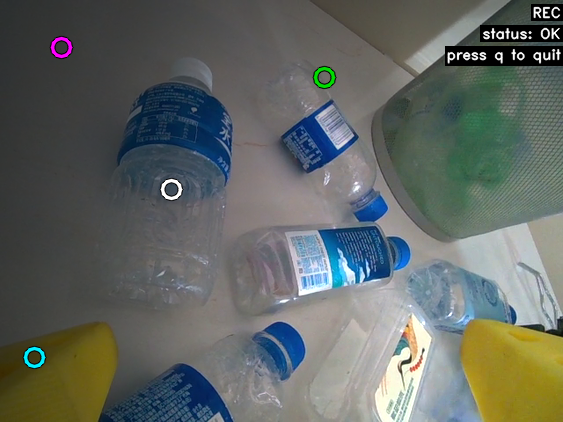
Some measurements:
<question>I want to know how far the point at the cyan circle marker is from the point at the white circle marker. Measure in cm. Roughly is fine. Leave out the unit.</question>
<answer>11</answer>
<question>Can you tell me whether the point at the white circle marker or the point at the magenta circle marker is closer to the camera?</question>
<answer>point at the white circle marker</answer>
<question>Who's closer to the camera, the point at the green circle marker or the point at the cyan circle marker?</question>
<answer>point at the cyan circle marker</answer>
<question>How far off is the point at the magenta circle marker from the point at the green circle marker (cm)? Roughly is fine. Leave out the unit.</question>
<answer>28</answer>
